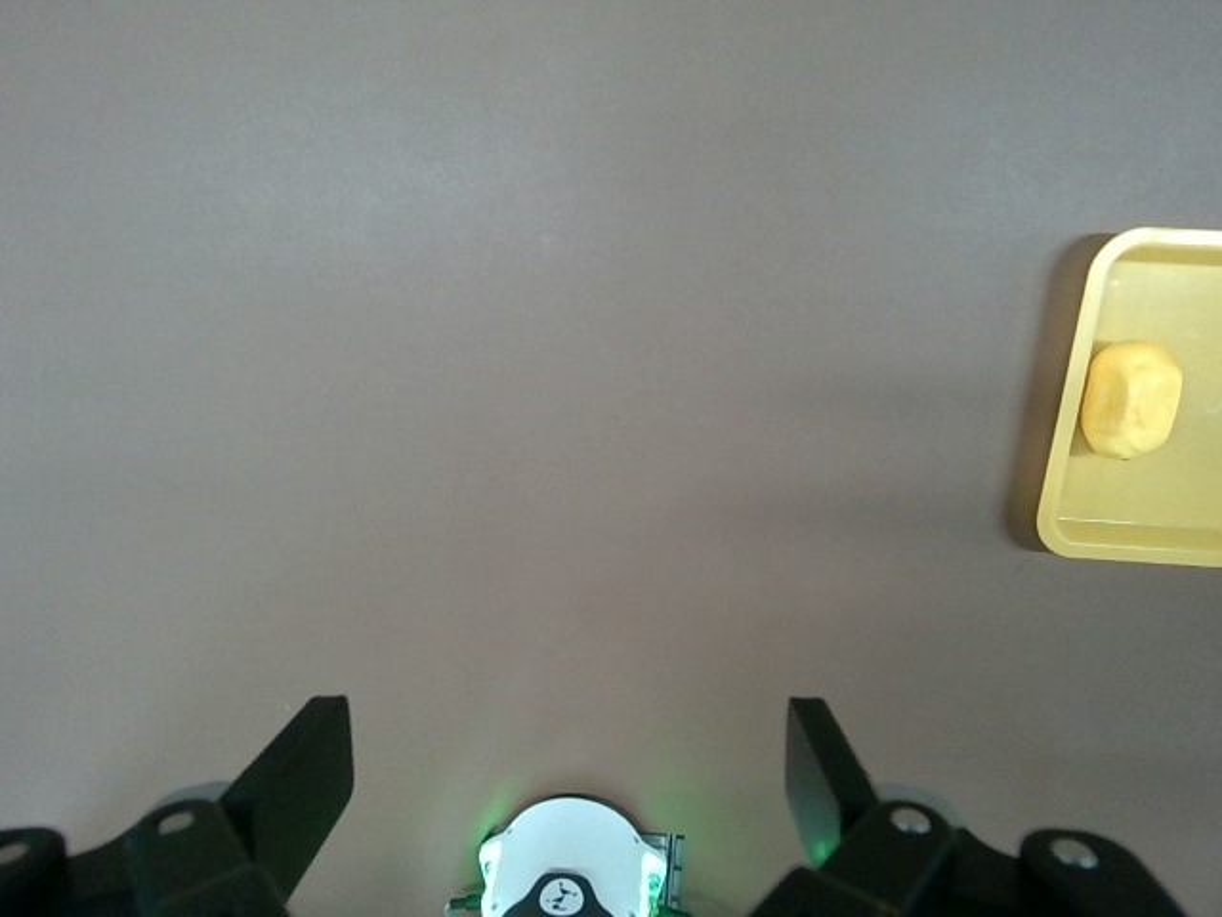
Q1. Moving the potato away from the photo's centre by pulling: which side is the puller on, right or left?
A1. Right.

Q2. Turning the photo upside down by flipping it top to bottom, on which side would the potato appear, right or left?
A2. Right.

